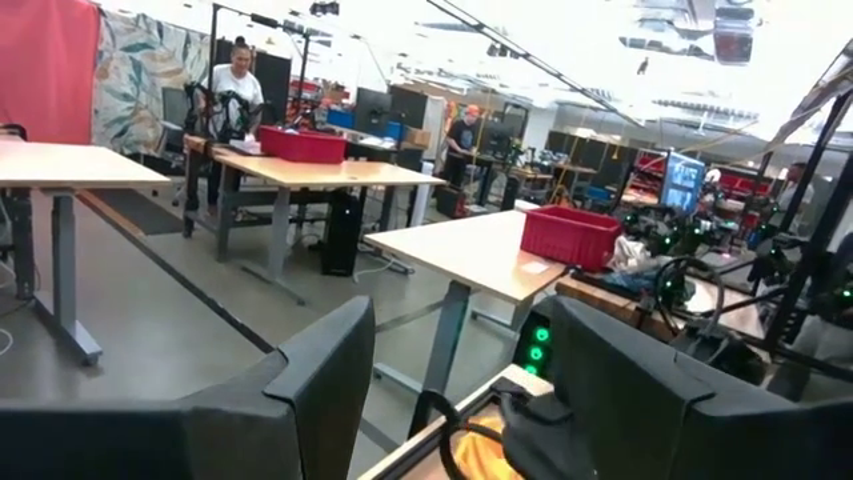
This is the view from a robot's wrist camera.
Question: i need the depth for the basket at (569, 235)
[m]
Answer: 2.09m

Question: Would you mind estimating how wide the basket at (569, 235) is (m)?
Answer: 0.44m

